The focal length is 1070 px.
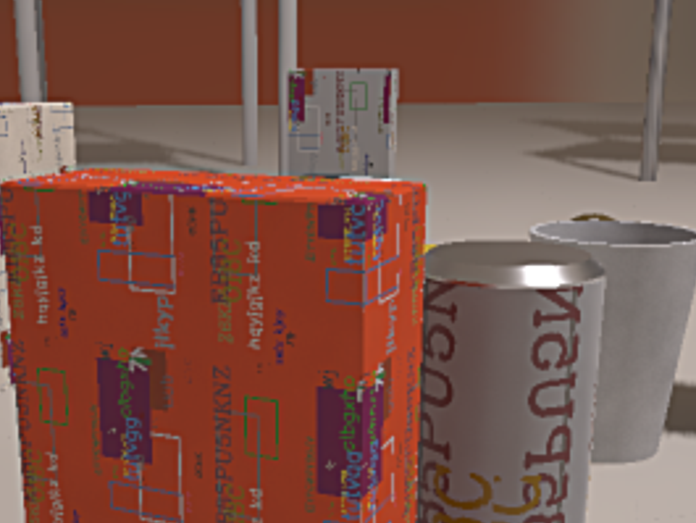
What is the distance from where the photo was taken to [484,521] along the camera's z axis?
0.293m

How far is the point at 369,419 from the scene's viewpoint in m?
0.218

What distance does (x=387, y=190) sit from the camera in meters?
0.225

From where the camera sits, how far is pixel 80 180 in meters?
0.242

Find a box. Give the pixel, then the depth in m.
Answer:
[221, 498], 0.230 m

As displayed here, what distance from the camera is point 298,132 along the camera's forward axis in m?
0.972
